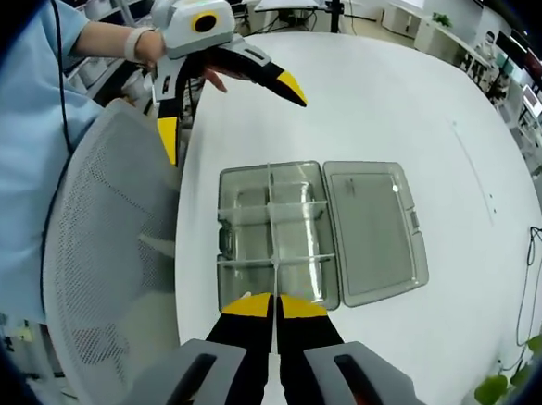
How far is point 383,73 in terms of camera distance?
358 mm

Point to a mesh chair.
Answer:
(107,258)

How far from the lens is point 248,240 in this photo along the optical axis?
9.06 inches

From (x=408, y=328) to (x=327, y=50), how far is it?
25.30 inches

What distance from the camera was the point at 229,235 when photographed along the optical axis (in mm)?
214

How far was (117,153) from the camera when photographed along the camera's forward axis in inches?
7.95

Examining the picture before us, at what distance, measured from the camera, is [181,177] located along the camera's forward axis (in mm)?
297

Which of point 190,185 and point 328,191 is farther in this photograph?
point 190,185

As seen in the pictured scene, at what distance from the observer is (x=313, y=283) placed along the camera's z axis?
0.665 feet

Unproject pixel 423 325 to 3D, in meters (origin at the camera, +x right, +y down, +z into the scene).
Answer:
(0.201, 0.162, 0.159)

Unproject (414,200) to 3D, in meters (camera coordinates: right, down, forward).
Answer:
(0.207, -0.005, 0.228)

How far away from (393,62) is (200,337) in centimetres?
77.5

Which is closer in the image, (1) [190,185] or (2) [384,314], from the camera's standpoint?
(2) [384,314]

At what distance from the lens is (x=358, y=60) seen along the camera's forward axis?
0.39 meters

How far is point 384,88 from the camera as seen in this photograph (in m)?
0.33

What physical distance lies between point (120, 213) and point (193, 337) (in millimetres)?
189

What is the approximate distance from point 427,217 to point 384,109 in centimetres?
22.0

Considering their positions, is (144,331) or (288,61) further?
(288,61)
